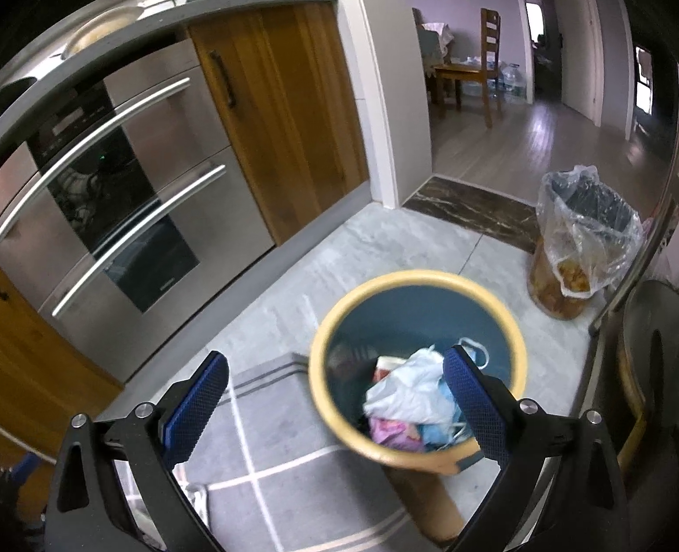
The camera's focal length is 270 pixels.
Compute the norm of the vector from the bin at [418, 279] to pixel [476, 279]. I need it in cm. 38.0 cm
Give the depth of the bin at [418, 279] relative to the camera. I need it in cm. 36.4 cm
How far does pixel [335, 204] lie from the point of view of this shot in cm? 85.3 cm
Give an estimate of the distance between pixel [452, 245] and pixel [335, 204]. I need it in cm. 38.6 cm
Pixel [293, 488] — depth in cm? 23.2 cm
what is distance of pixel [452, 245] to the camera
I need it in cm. 75.3 cm
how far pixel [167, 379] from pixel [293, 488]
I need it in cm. 58.2 cm
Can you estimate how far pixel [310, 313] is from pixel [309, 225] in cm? 27.4 cm
